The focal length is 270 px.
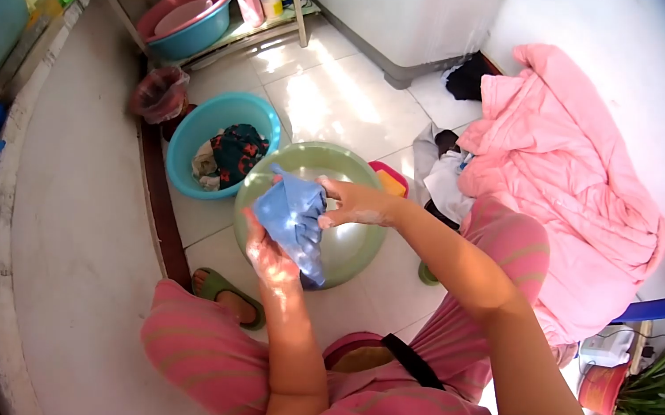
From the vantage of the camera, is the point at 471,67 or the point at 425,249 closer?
the point at 425,249

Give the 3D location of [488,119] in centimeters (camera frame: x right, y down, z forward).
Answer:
(47.5, -27.2, 70.0)

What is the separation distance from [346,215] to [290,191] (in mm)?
79

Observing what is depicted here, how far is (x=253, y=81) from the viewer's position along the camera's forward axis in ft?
3.356

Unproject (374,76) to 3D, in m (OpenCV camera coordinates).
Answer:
(0.172, -0.519, 0.984)

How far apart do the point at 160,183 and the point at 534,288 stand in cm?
105.7

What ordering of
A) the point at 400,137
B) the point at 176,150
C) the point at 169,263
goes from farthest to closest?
the point at 400,137
the point at 176,150
the point at 169,263

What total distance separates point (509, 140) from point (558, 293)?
0.415m

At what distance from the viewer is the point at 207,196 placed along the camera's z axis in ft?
2.525

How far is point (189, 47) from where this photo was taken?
0.817m

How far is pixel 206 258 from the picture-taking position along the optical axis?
0.793 meters

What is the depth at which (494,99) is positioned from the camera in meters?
0.670

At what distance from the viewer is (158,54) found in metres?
0.742

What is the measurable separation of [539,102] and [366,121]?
0.584 m

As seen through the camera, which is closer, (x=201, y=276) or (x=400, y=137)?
(x=201, y=276)

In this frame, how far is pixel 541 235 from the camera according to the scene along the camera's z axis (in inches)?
12.62

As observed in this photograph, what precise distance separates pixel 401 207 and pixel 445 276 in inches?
4.37

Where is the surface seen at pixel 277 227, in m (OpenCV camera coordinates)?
(-0.069, 0.025, 0.342)

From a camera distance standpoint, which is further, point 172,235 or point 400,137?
point 400,137

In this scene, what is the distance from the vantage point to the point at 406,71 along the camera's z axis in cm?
87.1

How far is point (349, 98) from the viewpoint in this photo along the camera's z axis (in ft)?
3.098

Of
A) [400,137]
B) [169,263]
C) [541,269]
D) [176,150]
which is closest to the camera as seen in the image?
[541,269]

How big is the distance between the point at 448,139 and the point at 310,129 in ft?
1.534
